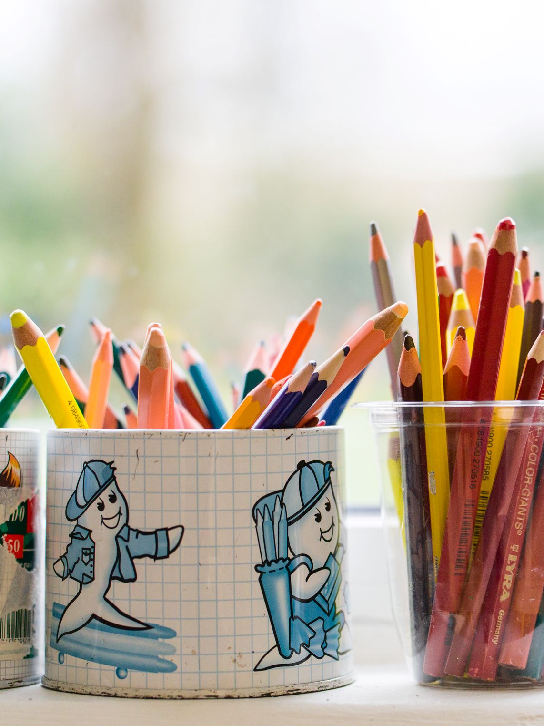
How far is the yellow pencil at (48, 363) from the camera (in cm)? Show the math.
Edges: (16, 309), (71, 428)
Real size parallel to the image plane ~ 4.4 cm
Apparent size = sqrt((71 - 16)**2 + (428 - 309)**2) = 131 px
Focal length ~ 2920 px
Distance = focal length * real size / apparent size = 2920 * 4.4 / 131 = 98.1 cm
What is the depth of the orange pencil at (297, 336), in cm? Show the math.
Edges: (321, 300), (276, 381)
Real size parallel to the image plane ~ 3.2 cm
Apparent size = sqrt((321 - 276)**2 + (381 - 300)**2) = 93 px
Distance = focal length * real size / apparent size = 2920 * 3.2 / 93 = 100.5 cm
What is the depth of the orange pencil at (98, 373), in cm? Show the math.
Edges: (105, 330), (94, 428)
Real size parallel to the image plane ~ 3.4 cm
Apparent size = sqrt((105 - 94)**2 + (428 - 330)**2) = 99 px
Distance = focal length * real size / apparent size = 2920 * 3.4 / 99 = 100.3 cm
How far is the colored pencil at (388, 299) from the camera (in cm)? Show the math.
Edges: (370, 223), (399, 395)
Real size parallel to the image plane ~ 6.0 cm
Apparent size = sqrt((399 - 370)**2 + (395 - 223)**2) = 174 px
Distance = focal length * real size / apparent size = 2920 * 6.0 / 174 = 100.7 cm
